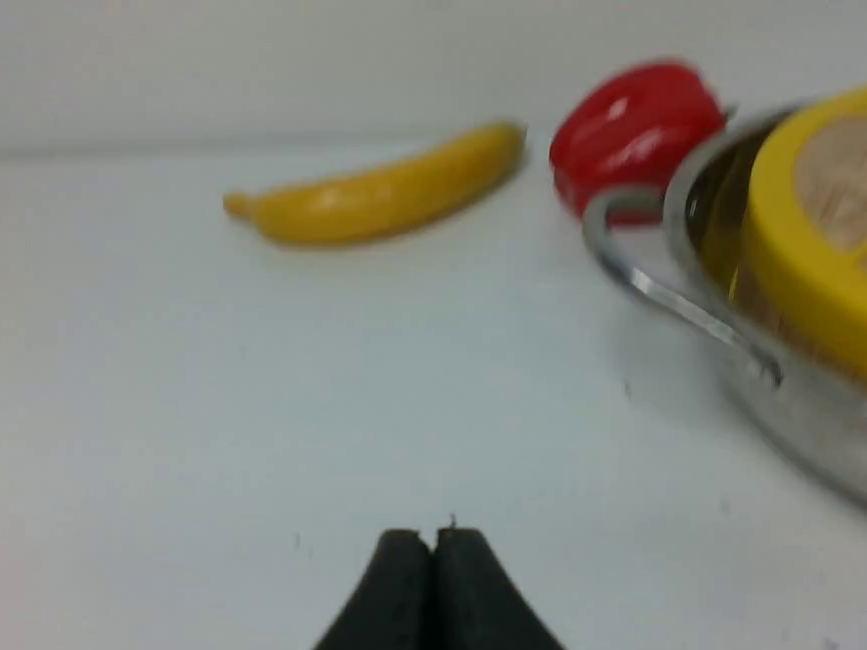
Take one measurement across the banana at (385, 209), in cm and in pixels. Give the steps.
True size ≈ 3.7 cm
Edges: (374, 167), (392, 235)
Size in pixels = √((392 − 374)² + (235 − 167)²) = 70 px
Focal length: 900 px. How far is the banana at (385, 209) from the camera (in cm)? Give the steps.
Depth = focal length × true size / size in pixels = 900 × 3.7 / 70 = 47.6 cm
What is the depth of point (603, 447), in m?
0.341
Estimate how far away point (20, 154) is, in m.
0.610
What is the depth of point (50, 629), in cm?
28.8
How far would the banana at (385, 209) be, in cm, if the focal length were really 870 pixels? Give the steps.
Depth = focal length × true size / size in pixels = 870 × 3.7 / 70 = 46.0 cm
